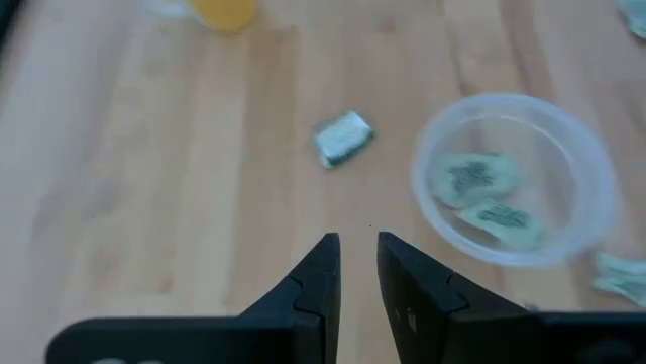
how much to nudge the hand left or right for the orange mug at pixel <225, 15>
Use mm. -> left: 106 mm
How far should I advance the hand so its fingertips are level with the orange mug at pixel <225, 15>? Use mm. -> 247 mm
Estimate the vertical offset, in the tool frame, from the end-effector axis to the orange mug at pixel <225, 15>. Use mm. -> up: 102 mm
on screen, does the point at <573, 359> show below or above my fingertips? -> below
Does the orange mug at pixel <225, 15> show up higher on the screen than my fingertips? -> yes
